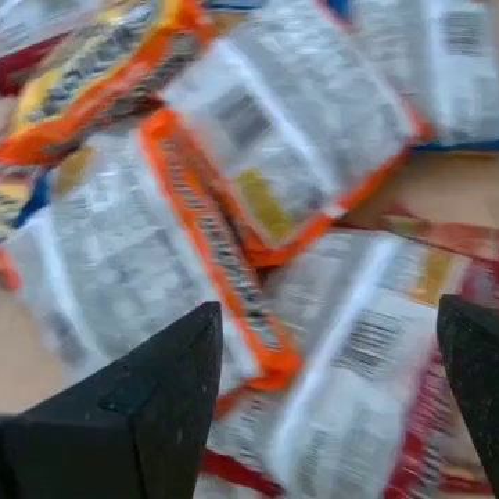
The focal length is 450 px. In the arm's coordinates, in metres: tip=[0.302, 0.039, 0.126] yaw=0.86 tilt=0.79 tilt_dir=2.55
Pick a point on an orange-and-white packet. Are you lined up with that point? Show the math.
Orange-and-white packet: at (301, 122)
Spot straight below the gripper: (332, 378)
Error right in the picture ≈ -0.010 m
Error up in the picture ≈ 0.123 m
Picture right, in the arm's axes = (cos(yaw), sin(yaw)) = (cos(0.86), sin(0.86)) = (0.652, 0.758)
Picture up, in the arm's axes = (-sin(yaw), cos(yaw)) = (-0.758, 0.652)
Move = error right × picture right + error up × picture up = -0.010 × (0.652, 0.758) + 0.123 × (-0.758, 0.652) = (-0.100, 0.073) m
New position = tip + move = (0.302, 0.039) + (-0.100, 0.073) = (0.202, 0.112) m
Distance to move = √((-0.100)² + 0.073²) = 0.124 m
Lined up (within 0.02 m)? 0.124 ≥ 0.02, so no
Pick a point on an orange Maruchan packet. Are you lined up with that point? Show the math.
Orange Maruchan packet: at (100, 76)
Spot straight below the gripper: (332, 378)
Error right in the picture ≈ -0.119 m
Error up in the picture ≈ 0.158 m
Picture right, in the arm's axes = (cos(yaw), sin(yaw)) = (cos(0.86), sin(0.86)) = (0.652, 0.758)
Picture up, in the arm's axes = (-sin(yaw), cos(yaw)) = (-0.758, 0.652)
Move = error right × picture right + error up × picture up = -0.119 × (0.652, 0.758) + 0.158 × (-0.758, 0.652) = (-0.197, 0.013) m
New position = tip + move = (0.302, 0.039) + (-0.197, 0.013) = (0.105, 0.052) m
Distance to move = √((-0.197)² + 0.013²) = 0.197 m
Lined up (within 0.02 m)? 0.197 ≥ 0.02, so no
